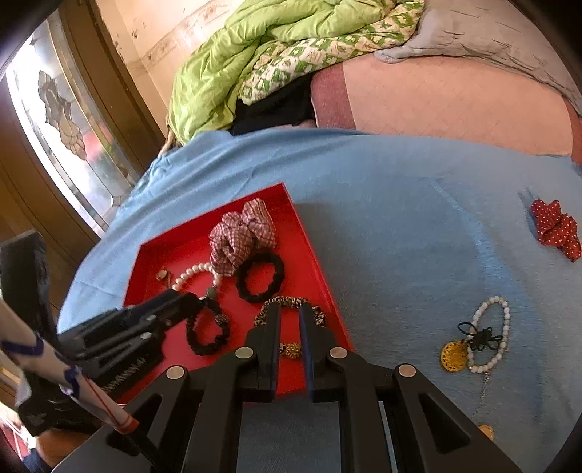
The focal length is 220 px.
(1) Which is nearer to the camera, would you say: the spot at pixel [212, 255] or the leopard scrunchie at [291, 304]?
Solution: the leopard scrunchie at [291, 304]
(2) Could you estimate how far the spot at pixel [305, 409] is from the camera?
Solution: ~13.7 centimeters
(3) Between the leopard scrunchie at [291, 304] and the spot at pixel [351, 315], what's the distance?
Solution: ~5.3 centimeters
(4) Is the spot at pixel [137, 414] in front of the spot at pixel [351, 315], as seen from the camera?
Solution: yes
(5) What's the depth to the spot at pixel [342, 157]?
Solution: ~35.3 centimeters
